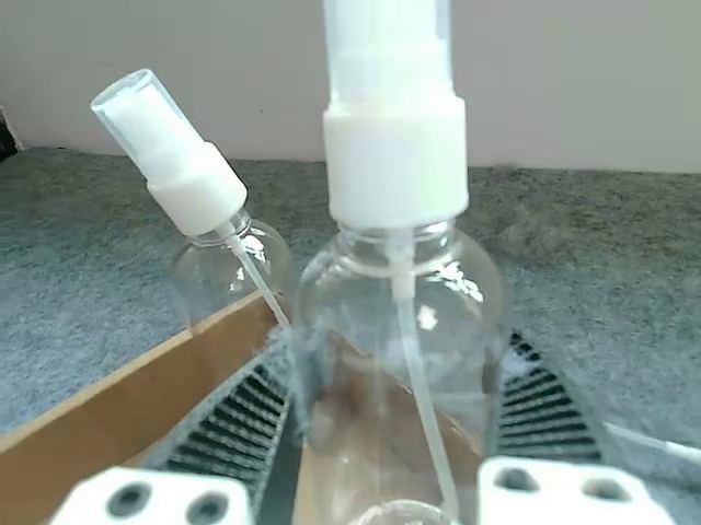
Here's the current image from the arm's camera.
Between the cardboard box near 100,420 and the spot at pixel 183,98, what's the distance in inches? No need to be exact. That's roughly 10 inches.
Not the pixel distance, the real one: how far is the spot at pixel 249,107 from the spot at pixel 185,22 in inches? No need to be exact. Estimated: 3 inches.
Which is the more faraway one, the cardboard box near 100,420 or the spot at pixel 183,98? The spot at pixel 183,98 is deeper.
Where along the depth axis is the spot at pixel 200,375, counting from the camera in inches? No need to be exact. 8 inches.
